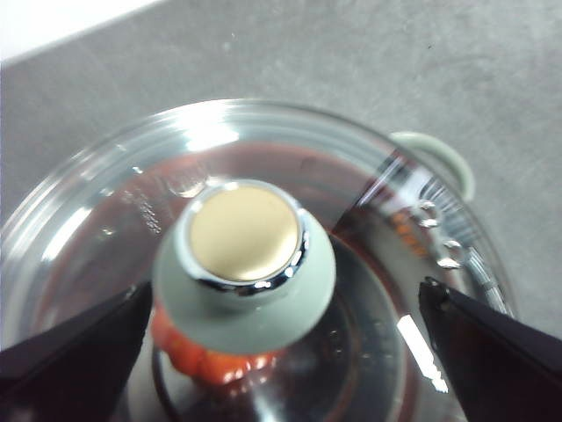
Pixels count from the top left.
Sighting down the gripper, is the lid @ (84, 237) within 5cm of that line? Answer: No
How much farther forward along the gripper's axis is the lid @ (84, 237) than the fingertips (centimeters)? Tell me briefly. Answer: Still 8.3cm.
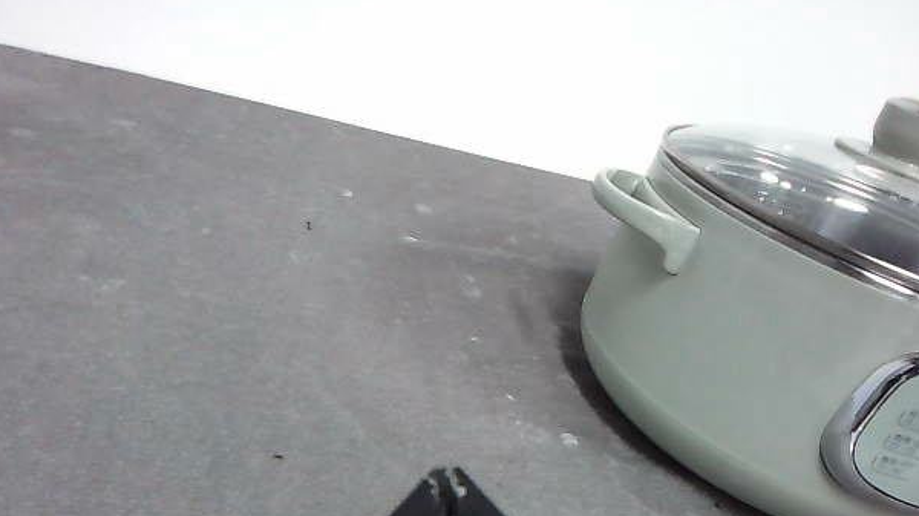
How much farther forward along the gripper's axis is the pot @ (752, 313) than the fingertips (centimeters)? Tell me briefly. Answer: Still 18.0cm.
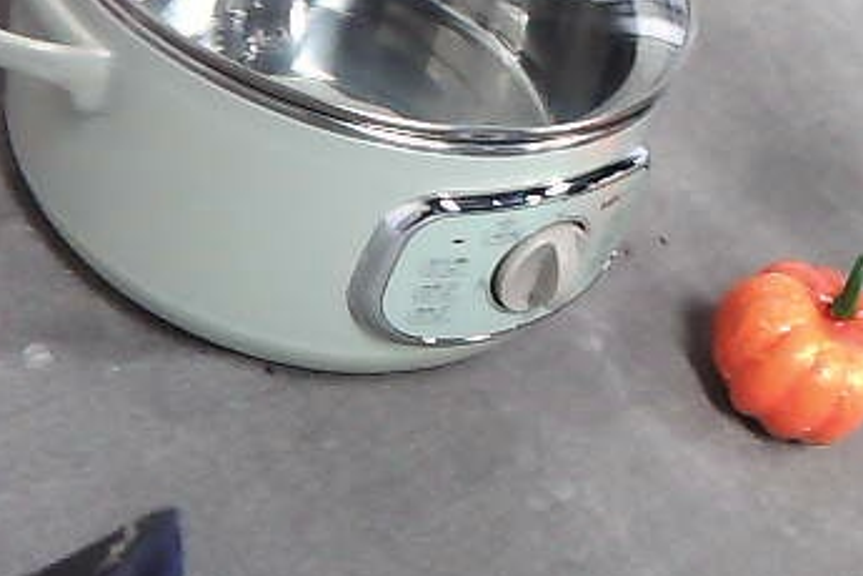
How much farther forward along the gripper's axis is the orange pumpkin @ (804, 341) than the fingertips (centimeters)? Tell me briefly. Answer: Still 33.3cm.
